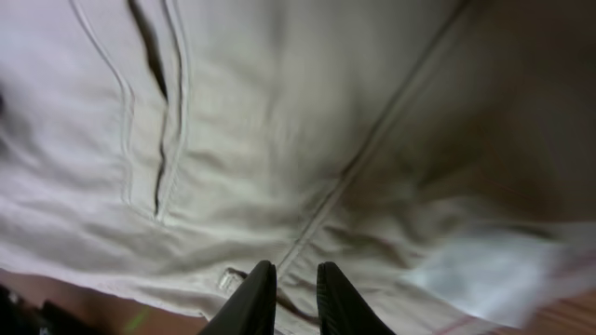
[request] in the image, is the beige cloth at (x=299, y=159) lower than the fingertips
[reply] no
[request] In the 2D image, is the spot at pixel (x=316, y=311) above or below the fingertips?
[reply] below
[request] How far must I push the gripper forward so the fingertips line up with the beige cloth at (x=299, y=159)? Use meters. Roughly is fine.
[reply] 0.05
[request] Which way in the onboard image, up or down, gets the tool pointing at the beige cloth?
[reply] up
